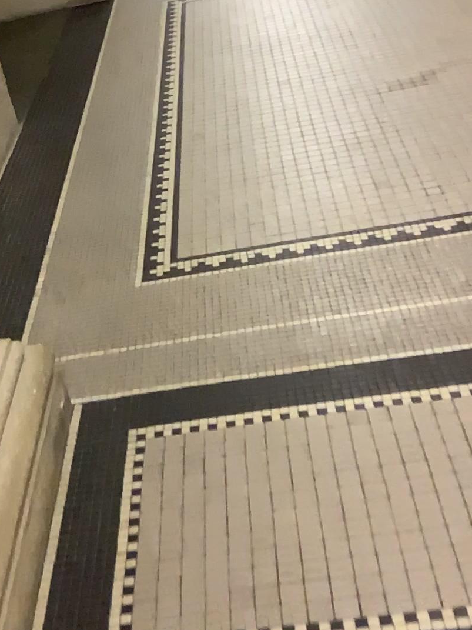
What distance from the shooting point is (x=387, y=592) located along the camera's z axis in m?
1.62

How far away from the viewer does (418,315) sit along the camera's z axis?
2.27 m

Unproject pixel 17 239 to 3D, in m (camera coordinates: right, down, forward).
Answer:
(-0.69, -0.24, 2.92)

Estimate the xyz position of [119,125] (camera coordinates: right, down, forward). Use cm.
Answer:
(-46, -74, 358)

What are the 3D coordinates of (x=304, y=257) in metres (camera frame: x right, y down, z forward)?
(0.19, -0.16, 2.56)

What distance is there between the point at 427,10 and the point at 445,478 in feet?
9.37

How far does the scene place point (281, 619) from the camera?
5.27ft

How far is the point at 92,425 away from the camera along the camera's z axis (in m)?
2.11

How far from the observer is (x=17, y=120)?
12.4 ft

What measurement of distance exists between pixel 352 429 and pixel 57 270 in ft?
3.70

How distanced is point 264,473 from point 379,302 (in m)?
0.63

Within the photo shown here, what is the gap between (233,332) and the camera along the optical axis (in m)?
2.32

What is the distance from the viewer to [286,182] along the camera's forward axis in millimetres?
2946

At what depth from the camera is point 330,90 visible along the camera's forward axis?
353 cm

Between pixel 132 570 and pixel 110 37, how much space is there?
3.39 meters

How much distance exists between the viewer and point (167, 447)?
201cm
